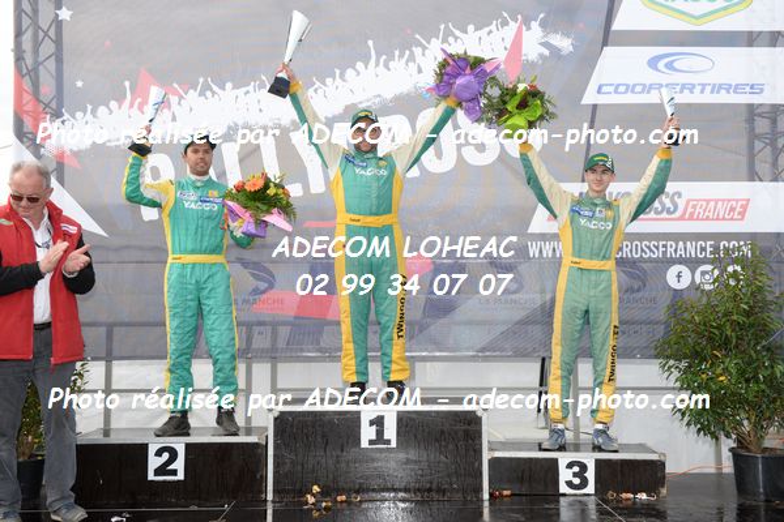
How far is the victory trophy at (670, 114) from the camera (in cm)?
475.0
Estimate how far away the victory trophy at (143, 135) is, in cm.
475.0
